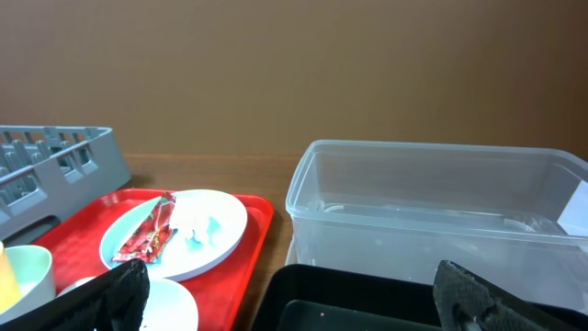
Prompt: Give me the fingertip distance to the red snack wrapper located at (143, 246).
[a] 342 mm
[b] 201 mm
[c] 580 mm
Response: [a]

